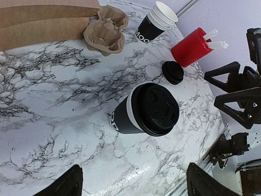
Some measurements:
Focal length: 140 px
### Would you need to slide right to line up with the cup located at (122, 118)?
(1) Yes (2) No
(2)

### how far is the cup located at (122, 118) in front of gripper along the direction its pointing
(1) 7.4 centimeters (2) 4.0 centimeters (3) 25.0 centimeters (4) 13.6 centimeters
(4)

